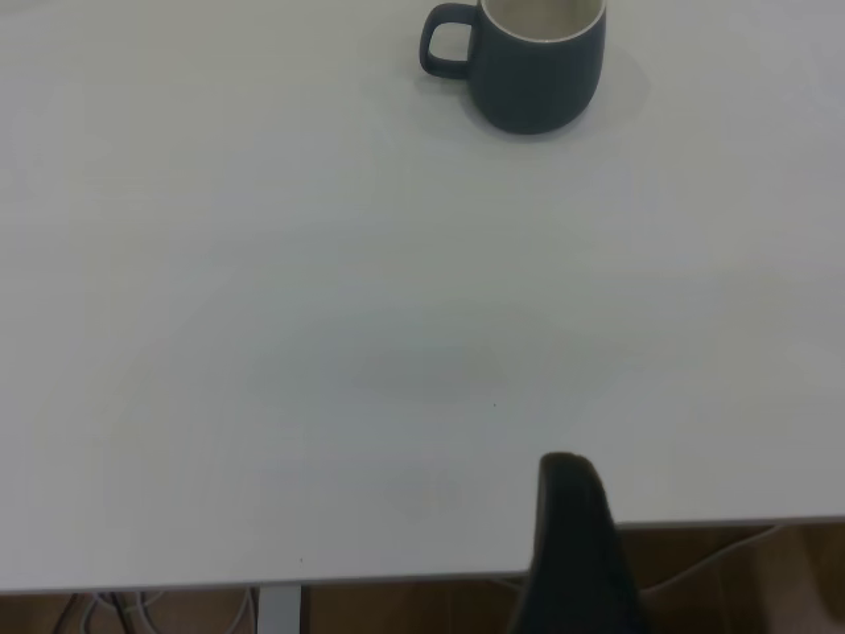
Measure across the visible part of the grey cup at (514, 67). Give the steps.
True size ≈ 12.7 cm
Edges: (421, 67), (601, 67)
Size in pixels = 601 - 421 = 180 px
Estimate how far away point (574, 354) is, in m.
0.502
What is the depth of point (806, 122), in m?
0.581
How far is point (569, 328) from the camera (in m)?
0.510
